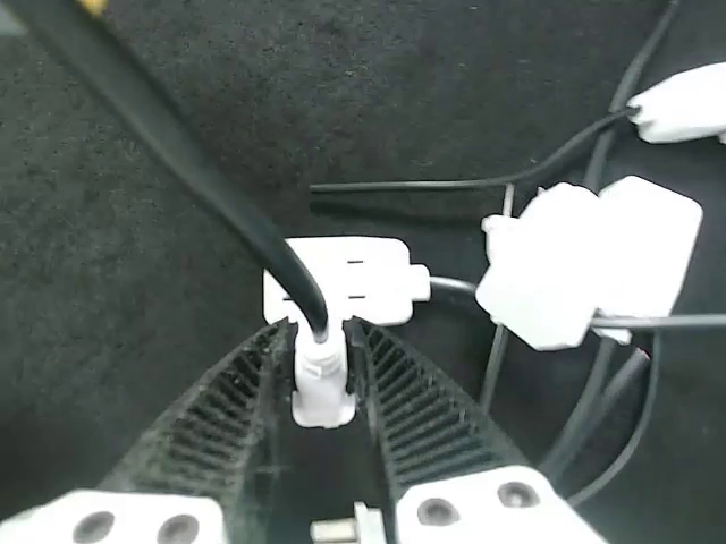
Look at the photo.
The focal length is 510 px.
1. Can you measure the outlet socket near (346, 289) to point (246, 365)? Use cm. Round it.
7 cm
2. I need the actual distance from point (55, 388) to the white two-prong plug near (320, 391), not the on-screen one. Use cm. Round it.
11 cm
3. camera to the white two-prong plug near (320, 391) longer than camera to the outlet socket near (346, 289)?
no
4. Distance, point (44, 58) to point (658, 244)? Use cm. Round it.
24 cm
